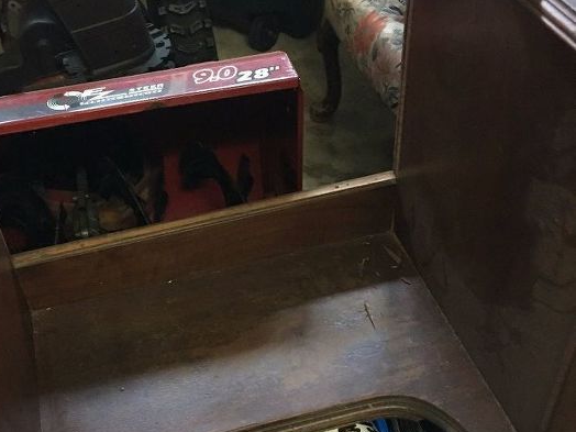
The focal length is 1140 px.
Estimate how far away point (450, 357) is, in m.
1.431
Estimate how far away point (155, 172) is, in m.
1.941
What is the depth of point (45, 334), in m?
1.528
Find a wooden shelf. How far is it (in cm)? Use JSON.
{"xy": [241, 375], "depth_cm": 143.7}
